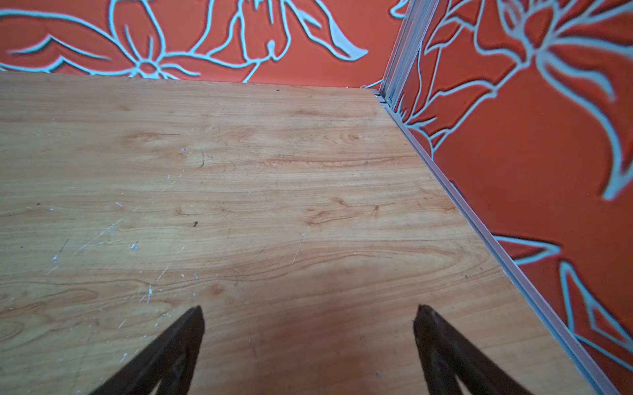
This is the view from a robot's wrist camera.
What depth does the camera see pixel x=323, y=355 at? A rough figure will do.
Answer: about 6 inches
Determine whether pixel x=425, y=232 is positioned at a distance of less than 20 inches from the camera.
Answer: yes
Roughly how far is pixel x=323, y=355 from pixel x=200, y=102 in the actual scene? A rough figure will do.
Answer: about 13 inches
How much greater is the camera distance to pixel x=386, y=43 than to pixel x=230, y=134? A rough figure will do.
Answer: about 5 inches
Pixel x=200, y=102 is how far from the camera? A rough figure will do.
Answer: about 13 inches
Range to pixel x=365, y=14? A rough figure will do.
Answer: about 15 inches
